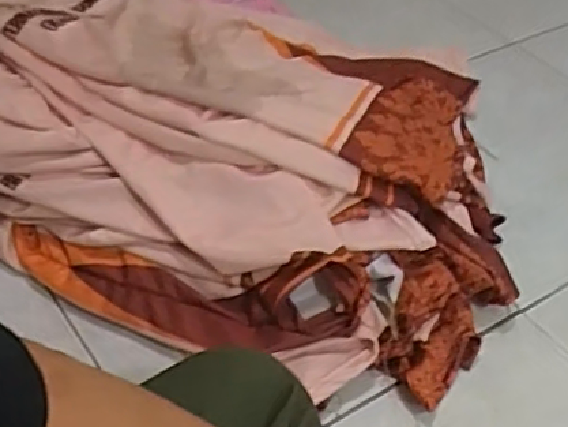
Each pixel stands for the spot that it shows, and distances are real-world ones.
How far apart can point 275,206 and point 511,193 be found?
34.0 cm

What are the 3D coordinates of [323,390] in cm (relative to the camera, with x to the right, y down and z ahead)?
(3.6, 16.1, 71.1)

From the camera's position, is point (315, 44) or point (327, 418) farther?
point (315, 44)

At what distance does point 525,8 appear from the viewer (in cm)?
125.0

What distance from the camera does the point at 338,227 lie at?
778mm

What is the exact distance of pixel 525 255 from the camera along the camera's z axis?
86.8cm

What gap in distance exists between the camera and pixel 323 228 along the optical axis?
766mm

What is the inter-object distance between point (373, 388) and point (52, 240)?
349 mm

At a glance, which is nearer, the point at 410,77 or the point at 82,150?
the point at 82,150

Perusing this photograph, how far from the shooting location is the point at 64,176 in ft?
2.548

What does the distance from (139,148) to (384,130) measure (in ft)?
0.809

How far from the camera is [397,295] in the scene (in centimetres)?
74.9

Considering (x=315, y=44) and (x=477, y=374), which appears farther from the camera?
(x=315, y=44)

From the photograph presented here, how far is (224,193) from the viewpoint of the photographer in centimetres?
75.8

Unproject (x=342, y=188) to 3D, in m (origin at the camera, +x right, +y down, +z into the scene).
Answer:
(0.057, -0.023, 0.772)

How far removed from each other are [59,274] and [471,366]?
1.357ft

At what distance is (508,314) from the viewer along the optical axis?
2.638 ft

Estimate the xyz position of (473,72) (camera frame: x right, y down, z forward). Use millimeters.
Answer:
(252, -185, 1062)

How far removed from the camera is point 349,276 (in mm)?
706

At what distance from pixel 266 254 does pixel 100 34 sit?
30.7cm

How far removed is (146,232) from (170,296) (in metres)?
0.066
